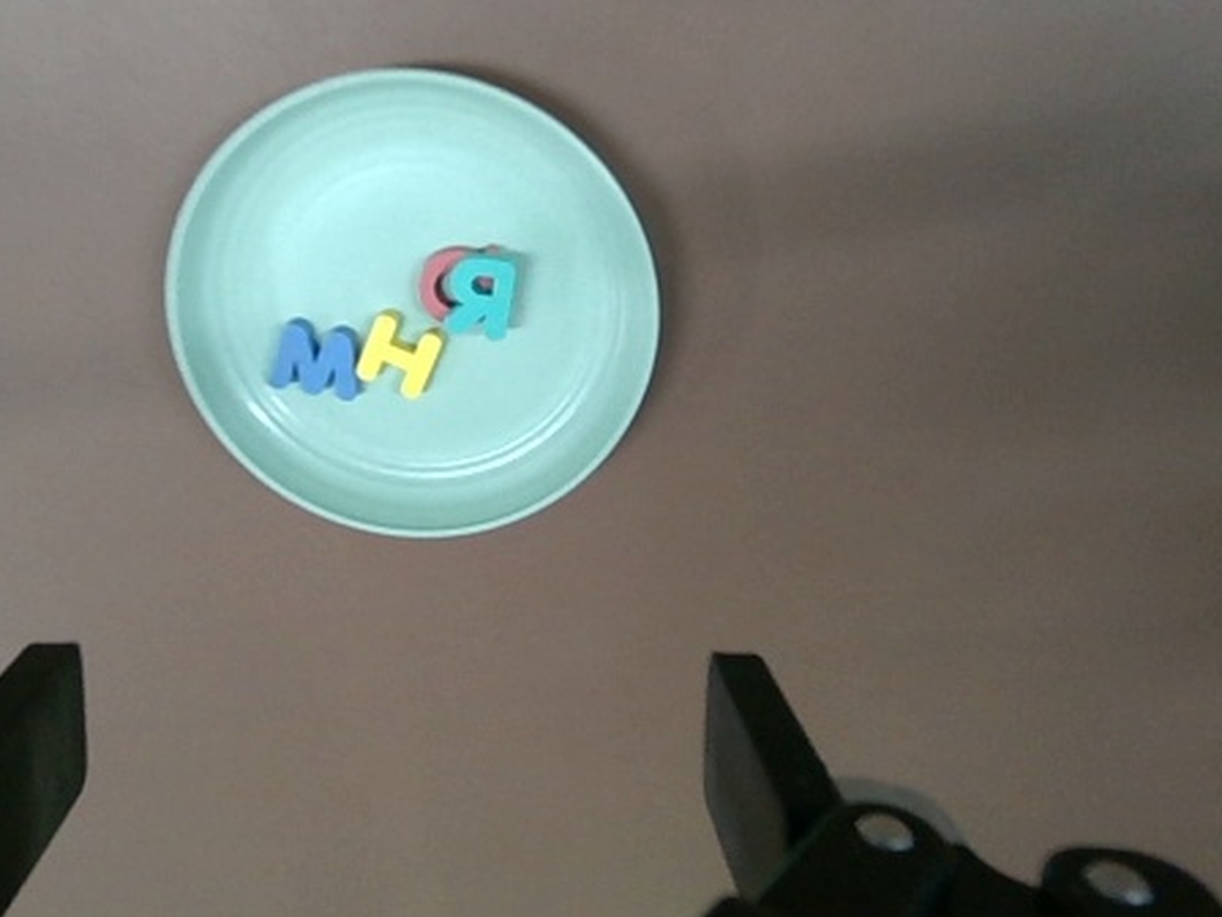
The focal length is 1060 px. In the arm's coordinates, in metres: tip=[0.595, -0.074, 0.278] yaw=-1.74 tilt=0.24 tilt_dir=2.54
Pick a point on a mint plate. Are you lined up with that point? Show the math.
Mint plate: at (268, 186)
Going straight down, the gripper lands at: (504, 258)
Error right in the picture ≈ -0.096 m
Error up in the picture ≈ 0.027 m
Picture right, in the arm's axes = (cos(yaw), sin(yaw)) = (cos(-1.74), sin(-1.74)) = (-0.168, -0.986)
Picture up, in the arm's axes = (-sin(yaw), cos(yaw)) = (0.986, -0.168)
Move = error right × picture right + error up × picture up = -0.096 × (-0.168, -0.986) + 0.027 × (0.986, -0.168) = (0.043, 0.090) m
New position = tip + move = (0.595, -0.074) + (0.043, 0.090) = (0.638, 0.016) m
Distance to move = √(0.043² + 0.090²) = 0.100 m
Lined up (within 0.02 m)? 0.100 ≥ 0.02, so no
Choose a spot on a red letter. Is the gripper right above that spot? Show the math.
Red letter: at (437, 274)
Going straight down, the gripper lands at: (504, 258)
Error right in the picture ≈ -0.028 m
Error up in the picture ≈ -0.009 m
Picture right, in the arm's axes = (cos(yaw), sin(yaw)) = (cos(-1.74), sin(-1.74)) = (-0.168, -0.986)
Picture up, in the arm's axes = (-sin(yaw), cos(yaw)) = (0.986, -0.168)
Move = error right × picture right + error up × picture up = -0.028 × (-0.168, -0.986) + (-0.009) × (0.986, -0.168) = (-0.004, 0.029) m
New position = tip + move = (0.595, -0.074) + (-0.004, 0.029) = (0.591, -0.045) m
Distance to move = √((-0.004)² + 0.029²) = 0.029 m
Lined up (within 0.02 m)? 0.029 ≥ 0.02, so no
